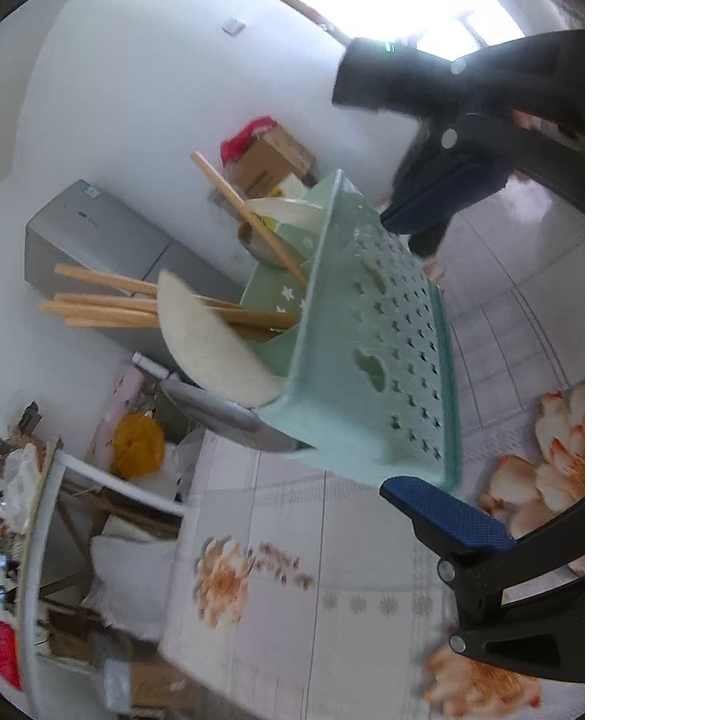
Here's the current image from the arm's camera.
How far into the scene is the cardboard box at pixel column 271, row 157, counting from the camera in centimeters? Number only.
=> 111.7
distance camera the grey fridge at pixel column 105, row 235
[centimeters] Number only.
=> 145.2
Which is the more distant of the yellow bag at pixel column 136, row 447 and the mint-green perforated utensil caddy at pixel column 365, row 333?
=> yellow bag
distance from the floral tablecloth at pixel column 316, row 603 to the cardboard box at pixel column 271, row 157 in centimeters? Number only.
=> 143.9
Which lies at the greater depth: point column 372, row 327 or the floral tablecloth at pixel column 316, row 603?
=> floral tablecloth at pixel column 316, row 603
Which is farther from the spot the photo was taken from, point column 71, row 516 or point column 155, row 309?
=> point column 71, row 516
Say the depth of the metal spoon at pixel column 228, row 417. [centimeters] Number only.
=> 12.1
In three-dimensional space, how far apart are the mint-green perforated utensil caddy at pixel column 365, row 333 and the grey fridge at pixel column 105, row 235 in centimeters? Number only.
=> 191.2
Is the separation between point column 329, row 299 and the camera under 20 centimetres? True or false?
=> true
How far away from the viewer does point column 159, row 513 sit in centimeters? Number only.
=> 128.1
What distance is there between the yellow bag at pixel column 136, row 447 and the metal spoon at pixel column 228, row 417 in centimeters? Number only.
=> 149.5
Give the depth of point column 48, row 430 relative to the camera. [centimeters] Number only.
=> 139.0
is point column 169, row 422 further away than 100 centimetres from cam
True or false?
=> true
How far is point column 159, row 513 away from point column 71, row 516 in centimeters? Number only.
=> 60.5
